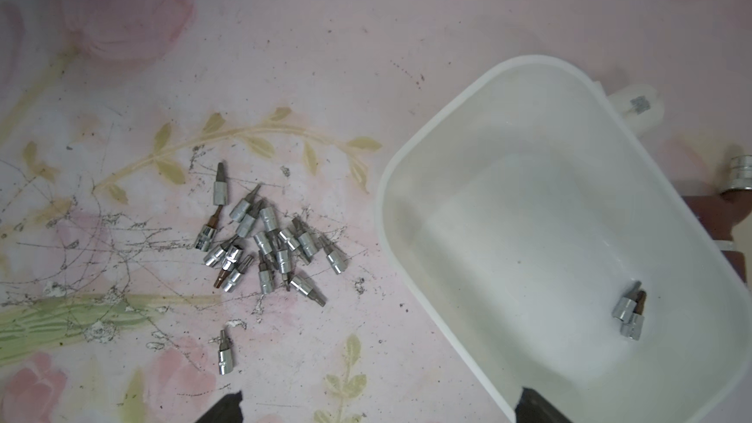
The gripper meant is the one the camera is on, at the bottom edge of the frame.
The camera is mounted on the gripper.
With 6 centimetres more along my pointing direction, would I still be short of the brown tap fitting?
yes

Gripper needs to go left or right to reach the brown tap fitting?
right

